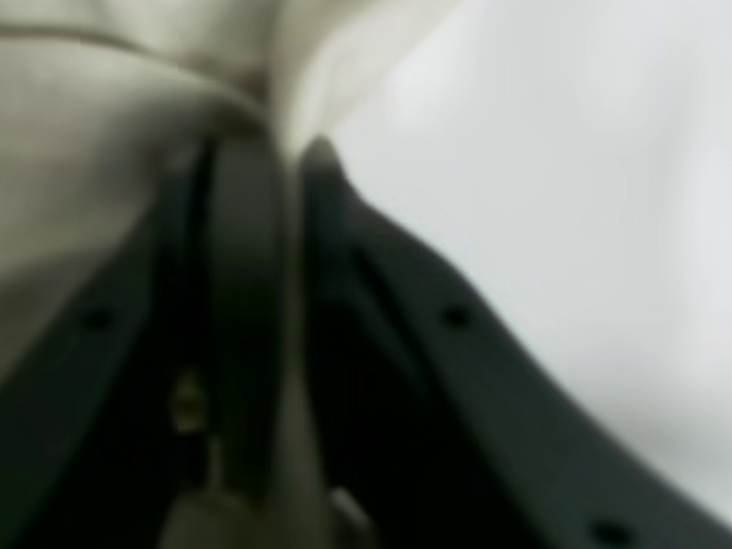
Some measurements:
Q: Report the depth value at the spot at pixel (664, 259).
A: 151 mm
Q: What's the spatial distance between the spot at pixel (29, 160) and the spot at pixel (165, 64)?
A: 25 mm
Q: is the camera less than 90 mm away from the spot at pixel (165, 64)
Answer yes or no.
A: no
Q: How far does the camera sit from the spot at pixel (708, 58)?
A: 144 mm
Q: How far off is the spot at pixel (559, 414) from the spot at pixel (664, 259)?
A: 86 mm
Q: How far from the spot at pixel (656, 502) is the spot at pixel (708, 58)?
A: 101 mm
Q: what depth is the spot at pixel (559, 414) at
A: 74 mm
Q: Tell me if the spot at pixel (588, 245) is nearer to the camera than 400 mm. Answer yes or no.
A: yes
